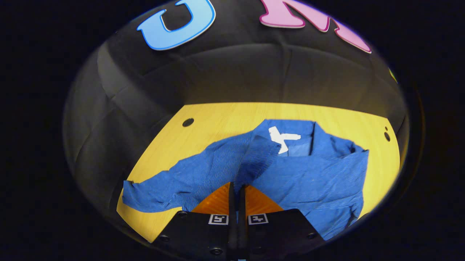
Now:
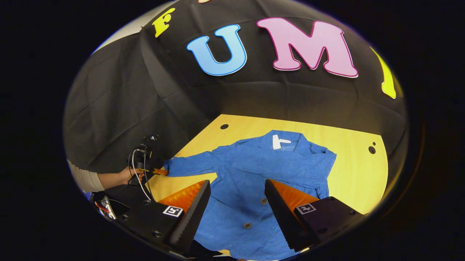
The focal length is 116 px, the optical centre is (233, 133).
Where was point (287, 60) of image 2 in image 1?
[283, 15]
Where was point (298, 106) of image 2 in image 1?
[299, 81]
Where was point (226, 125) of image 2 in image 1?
[191, 120]
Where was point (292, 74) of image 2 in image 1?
[293, 33]
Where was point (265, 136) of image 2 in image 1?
[256, 131]
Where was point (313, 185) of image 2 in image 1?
[350, 203]
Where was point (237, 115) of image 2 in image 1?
[206, 103]
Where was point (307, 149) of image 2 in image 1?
[330, 148]
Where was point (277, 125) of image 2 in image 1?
[268, 112]
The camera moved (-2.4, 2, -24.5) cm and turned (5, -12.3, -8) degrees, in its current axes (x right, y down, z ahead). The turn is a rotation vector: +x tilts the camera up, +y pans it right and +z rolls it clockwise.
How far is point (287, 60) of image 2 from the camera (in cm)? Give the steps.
In image 1: (283, 15)
Lens distortion: too large to triangulate
Depth ≈ 33.9 cm
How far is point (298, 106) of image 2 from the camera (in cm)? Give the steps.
In image 1: (299, 81)
Lens distortion: too large to triangulate
Depth ≈ 50.1 cm
